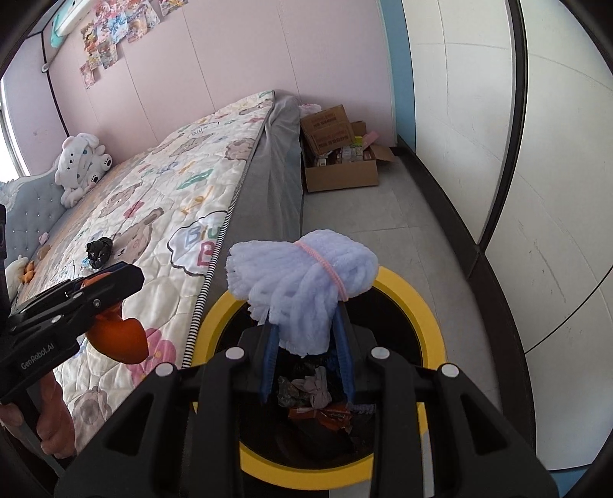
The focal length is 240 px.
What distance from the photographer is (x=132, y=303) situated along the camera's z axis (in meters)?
0.269

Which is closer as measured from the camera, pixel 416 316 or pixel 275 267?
pixel 275 267

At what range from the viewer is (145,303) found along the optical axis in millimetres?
268

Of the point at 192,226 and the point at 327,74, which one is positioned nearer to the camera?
the point at 192,226

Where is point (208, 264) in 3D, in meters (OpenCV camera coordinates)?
(-0.141, 0.022, 0.312)

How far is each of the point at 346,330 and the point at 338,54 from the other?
159.4cm

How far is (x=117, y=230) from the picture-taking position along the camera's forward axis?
473 mm

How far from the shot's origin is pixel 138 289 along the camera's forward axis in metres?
0.124

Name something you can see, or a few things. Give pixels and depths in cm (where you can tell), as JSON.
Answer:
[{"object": "plush toy", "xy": [81, 165]}, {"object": "open cardboard box", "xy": [337, 161], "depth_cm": 140.9}]

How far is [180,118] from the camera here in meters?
1.397

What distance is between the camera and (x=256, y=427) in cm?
26.4

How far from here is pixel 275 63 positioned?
114.6cm

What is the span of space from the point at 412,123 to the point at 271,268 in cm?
133.8

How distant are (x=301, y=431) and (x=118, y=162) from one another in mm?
2496

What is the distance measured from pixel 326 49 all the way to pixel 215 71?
2.434 feet

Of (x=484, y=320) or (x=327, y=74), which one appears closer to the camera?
(x=484, y=320)

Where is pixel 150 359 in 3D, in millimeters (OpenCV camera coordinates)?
(-186, 130, 209)

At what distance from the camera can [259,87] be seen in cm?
127.1
